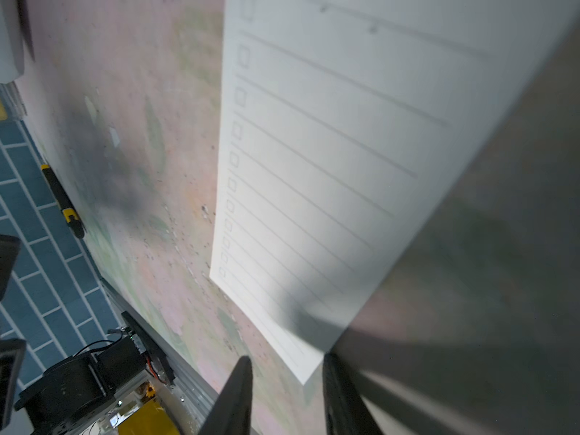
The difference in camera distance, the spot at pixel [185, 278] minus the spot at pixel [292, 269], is 82 mm.
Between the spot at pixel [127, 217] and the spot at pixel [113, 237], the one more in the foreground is the spot at pixel [127, 217].
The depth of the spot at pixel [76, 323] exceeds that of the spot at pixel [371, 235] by 521 mm.
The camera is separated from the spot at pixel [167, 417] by 615 mm.
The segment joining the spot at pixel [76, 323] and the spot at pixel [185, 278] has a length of 653 mm.
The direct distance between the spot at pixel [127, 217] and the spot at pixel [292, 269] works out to 195 mm.
